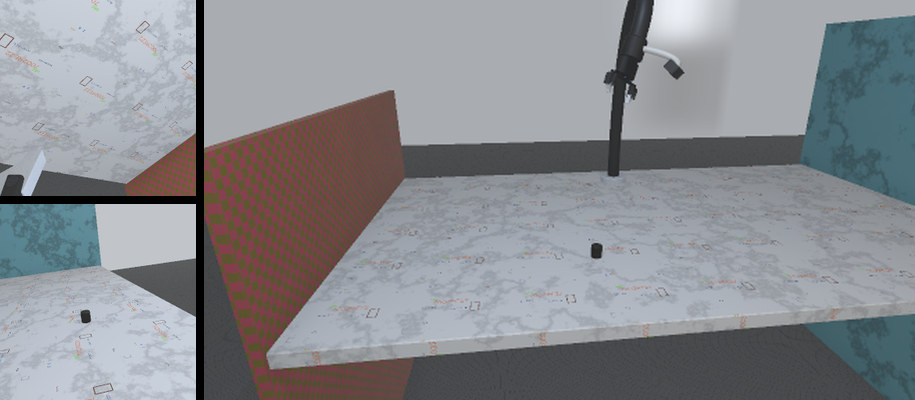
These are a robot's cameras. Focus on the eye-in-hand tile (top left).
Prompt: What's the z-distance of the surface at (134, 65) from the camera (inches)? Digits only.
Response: 20.1

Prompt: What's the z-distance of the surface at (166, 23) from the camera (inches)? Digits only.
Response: 17.2

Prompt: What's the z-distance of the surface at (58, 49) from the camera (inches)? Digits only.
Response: 17.9

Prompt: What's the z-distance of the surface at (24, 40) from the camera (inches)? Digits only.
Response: 17.0

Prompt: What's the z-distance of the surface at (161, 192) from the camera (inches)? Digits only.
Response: 32.3

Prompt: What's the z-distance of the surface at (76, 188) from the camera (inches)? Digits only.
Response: 93.4

